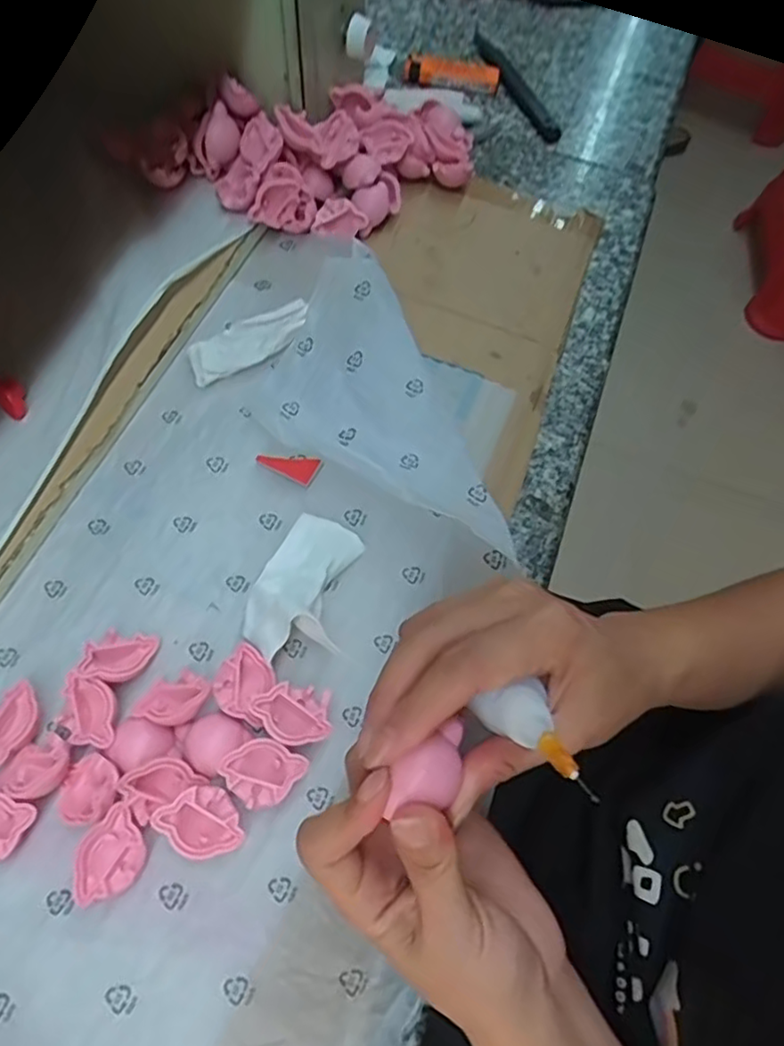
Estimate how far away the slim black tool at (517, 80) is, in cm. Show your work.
Opposite edges: (474, 31), (557, 141)
Real size across the view ≈ 11.8 cm
Size in pixels = √((557 - 474)² + (141 - 31)²) = 138 px
Focal length ≈ 650 px
Distance from the camera = focal length × real size / size in pixels = 650 × 11.8 / 138 = 55.6 cm
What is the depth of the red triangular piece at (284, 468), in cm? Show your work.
Opposite edges: (257, 455), (312, 481)
Real size across the view ≈ 3.3 cm
Size in pixels = √((312 - 257)² + (481 - 455)²) = 61 px
Distance from the camera = focal length × real size / size in pixels = 650 × 3.3 / 61 = 35.2 cm
